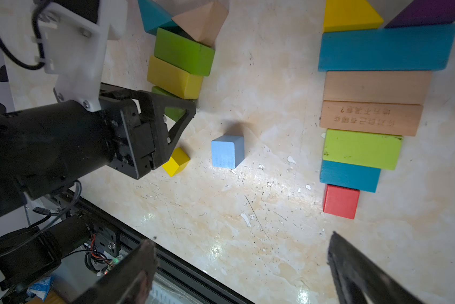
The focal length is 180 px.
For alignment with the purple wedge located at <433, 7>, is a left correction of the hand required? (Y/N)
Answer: N.
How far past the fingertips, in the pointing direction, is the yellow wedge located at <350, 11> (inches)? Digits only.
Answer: 4.2
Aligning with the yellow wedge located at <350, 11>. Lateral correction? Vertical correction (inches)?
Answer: right 3.2, then up 4.4
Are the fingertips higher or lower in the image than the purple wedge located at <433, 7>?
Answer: Lower.
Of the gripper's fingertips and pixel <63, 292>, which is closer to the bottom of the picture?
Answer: Pixel <63, 292>.
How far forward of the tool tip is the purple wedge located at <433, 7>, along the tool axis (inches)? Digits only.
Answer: 3.4
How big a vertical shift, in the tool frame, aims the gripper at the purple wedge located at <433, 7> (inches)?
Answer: up 4.4
